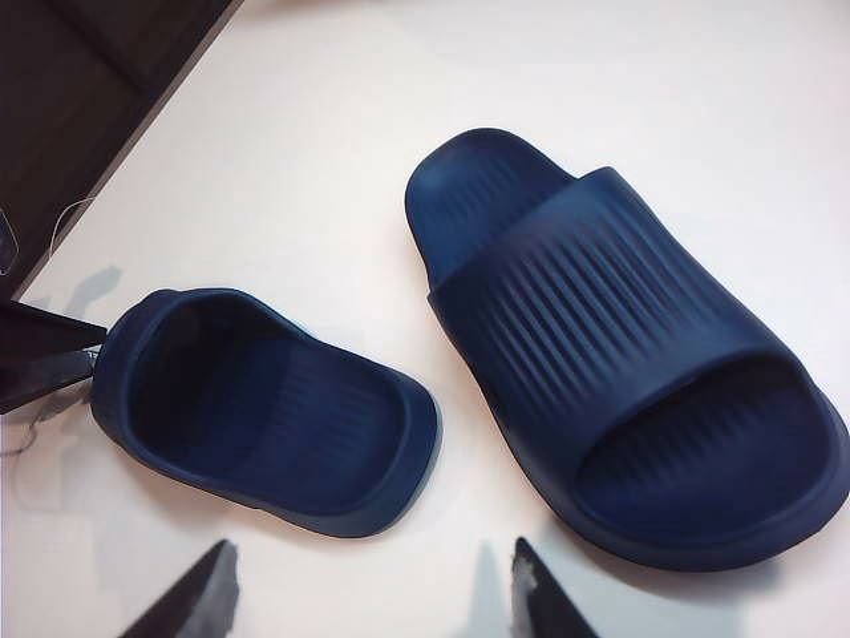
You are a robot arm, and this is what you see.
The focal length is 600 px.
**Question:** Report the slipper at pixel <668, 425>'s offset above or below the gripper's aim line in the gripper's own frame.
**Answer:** 78 mm down

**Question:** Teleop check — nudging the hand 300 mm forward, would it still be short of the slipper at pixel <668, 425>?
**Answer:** No

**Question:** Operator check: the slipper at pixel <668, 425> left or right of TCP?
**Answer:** right

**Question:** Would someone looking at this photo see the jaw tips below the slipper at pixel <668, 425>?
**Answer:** Yes

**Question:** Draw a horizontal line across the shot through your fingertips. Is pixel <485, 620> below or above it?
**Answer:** Below

